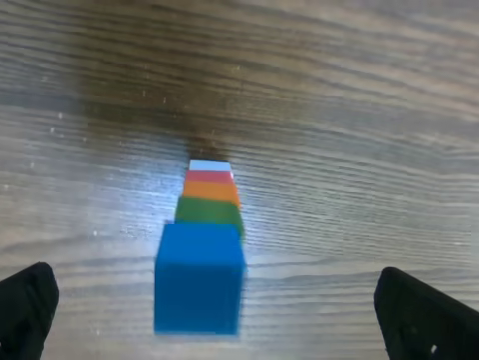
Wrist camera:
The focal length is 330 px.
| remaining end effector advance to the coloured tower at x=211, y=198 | 49 millimeters |
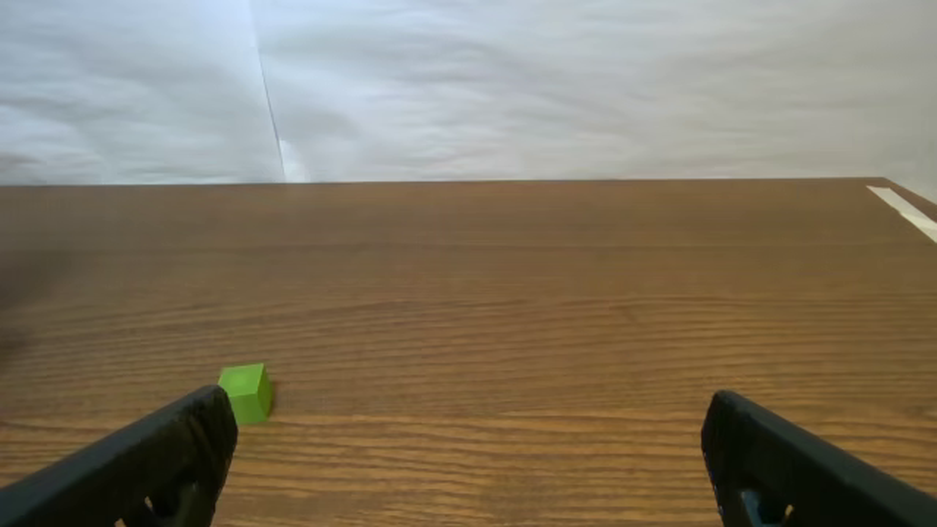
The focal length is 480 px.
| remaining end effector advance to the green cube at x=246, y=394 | 124 millimeters |
